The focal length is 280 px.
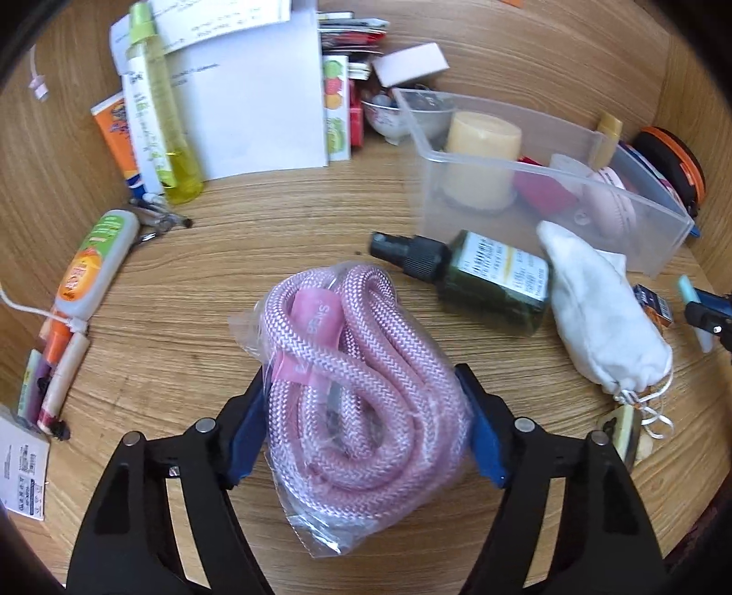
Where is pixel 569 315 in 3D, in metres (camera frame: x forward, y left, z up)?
(0.110, -0.098, -0.009)

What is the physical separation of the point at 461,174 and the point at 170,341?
17.7 cm

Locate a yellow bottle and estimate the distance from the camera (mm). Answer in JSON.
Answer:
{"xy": [169, 137], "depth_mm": 173}

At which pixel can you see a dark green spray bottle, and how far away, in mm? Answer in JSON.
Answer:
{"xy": [481, 279], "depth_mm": 115}

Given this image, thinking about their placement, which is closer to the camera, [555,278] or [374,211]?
[555,278]

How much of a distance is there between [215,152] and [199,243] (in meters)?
0.113

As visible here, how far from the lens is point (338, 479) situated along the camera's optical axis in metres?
0.076

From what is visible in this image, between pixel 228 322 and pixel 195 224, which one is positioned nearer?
pixel 228 322

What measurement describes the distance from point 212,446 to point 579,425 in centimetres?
16.0

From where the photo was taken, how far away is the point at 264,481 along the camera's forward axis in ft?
0.307

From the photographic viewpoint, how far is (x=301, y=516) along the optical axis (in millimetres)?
71

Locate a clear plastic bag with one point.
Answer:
[347, 366]

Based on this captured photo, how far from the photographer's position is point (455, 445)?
3.28 inches

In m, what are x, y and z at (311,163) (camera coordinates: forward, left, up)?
(0.245, 0.053, 0.128)

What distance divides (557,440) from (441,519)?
5.7 cm

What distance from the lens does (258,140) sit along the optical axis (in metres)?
0.221

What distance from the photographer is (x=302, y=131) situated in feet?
0.719

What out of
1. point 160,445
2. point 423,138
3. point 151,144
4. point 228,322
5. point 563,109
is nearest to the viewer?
point 160,445

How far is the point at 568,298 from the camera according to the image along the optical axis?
11.0cm

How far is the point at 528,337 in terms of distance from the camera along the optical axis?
136mm
